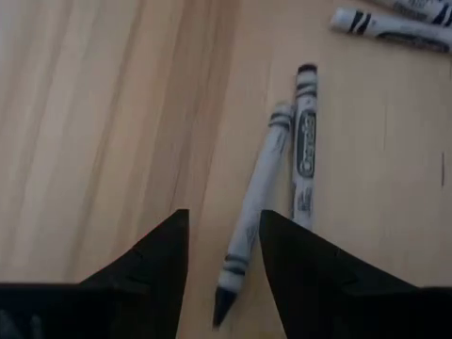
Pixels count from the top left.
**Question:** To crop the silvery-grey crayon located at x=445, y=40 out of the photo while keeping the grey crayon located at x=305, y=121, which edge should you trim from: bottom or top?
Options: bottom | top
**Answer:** top

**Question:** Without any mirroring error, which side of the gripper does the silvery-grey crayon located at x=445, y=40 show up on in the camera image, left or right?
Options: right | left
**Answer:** right

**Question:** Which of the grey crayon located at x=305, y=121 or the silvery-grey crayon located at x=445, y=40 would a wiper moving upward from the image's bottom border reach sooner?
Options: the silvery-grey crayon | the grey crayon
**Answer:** the grey crayon

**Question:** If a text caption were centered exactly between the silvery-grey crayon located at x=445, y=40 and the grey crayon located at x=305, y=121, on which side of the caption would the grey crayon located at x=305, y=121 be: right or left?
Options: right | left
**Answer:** left

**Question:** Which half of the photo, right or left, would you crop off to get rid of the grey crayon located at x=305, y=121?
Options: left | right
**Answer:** right

